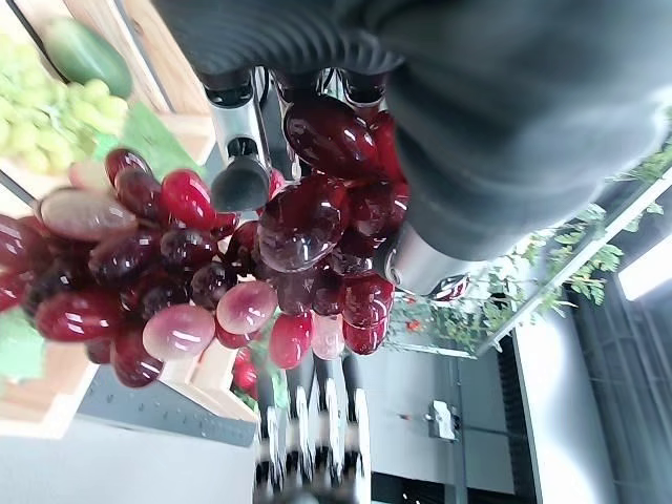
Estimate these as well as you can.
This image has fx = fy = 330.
the spot at 411,78 distance from lens = 5.7cm.
the spot at 87,299/the spot at 302,55 farther from lens = The spot at 87,299.
the spot at 417,112 depth from viewpoint = 6.0cm.
